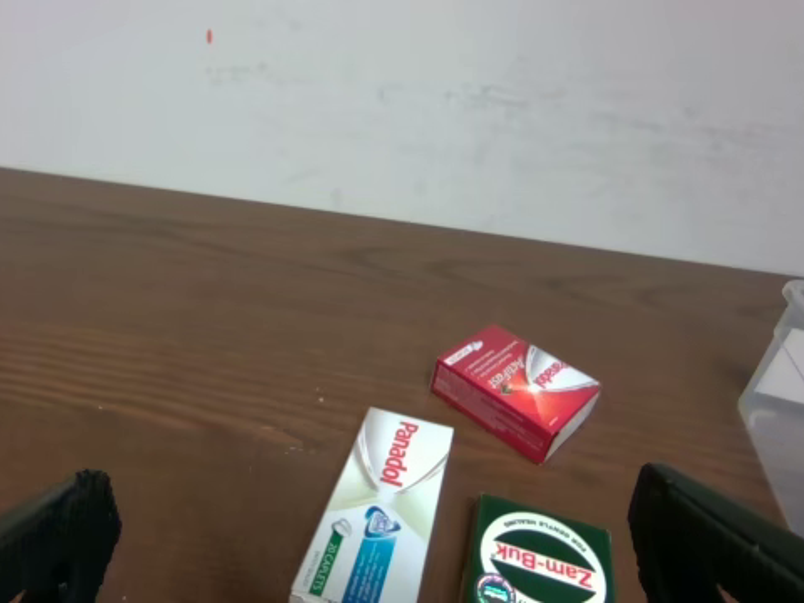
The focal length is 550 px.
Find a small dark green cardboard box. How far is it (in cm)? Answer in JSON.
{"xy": [541, 553], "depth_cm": 24.9}
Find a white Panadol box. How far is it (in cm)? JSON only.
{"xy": [362, 568], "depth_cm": 23.1}
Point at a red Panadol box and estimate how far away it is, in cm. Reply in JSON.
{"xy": [526, 394], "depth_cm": 33.6}
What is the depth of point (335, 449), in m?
0.321
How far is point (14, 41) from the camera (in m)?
0.544
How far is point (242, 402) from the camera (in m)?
0.345
